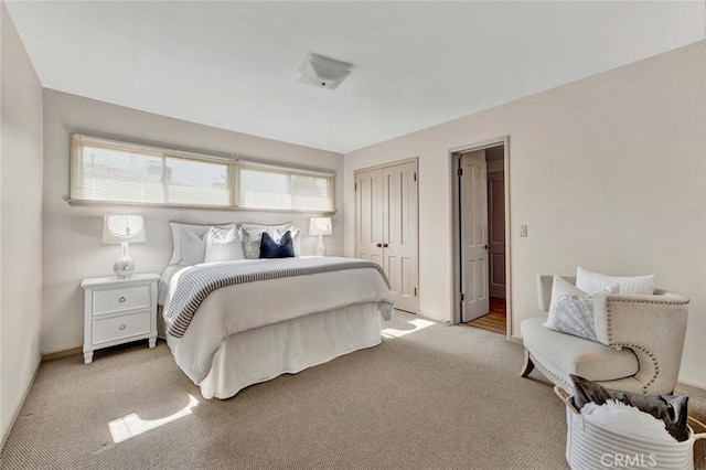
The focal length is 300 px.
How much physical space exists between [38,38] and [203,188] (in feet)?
5.91

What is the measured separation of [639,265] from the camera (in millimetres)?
2320

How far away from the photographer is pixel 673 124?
218 cm

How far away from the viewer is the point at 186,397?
6.81 feet

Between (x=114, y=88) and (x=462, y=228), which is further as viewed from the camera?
(x=462, y=228)

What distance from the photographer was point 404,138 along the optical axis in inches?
164

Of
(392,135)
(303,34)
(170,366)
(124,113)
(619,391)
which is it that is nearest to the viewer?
(619,391)

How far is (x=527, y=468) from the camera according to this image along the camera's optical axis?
1427 mm

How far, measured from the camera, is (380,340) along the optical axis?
3.02 m

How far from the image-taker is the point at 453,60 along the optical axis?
2.30 meters

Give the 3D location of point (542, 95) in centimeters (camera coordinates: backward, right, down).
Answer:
(-285, 178, -131)

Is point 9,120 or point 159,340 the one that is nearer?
point 9,120

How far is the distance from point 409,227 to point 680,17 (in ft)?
9.38

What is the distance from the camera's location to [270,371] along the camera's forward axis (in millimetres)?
2307

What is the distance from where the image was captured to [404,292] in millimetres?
4219

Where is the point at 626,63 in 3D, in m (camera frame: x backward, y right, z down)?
(-2.36, 2.13, -1.34)

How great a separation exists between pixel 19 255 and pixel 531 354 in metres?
3.58

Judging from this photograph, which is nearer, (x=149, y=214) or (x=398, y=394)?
(x=398, y=394)

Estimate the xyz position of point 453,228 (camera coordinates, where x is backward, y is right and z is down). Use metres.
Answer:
(-3.63, 1.21, -0.07)

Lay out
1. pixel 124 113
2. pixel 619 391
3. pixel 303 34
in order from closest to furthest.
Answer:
pixel 619 391
pixel 303 34
pixel 124 113

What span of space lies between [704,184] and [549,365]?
165 cm

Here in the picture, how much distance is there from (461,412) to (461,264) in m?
2.10

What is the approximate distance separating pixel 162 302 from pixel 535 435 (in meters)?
3.21
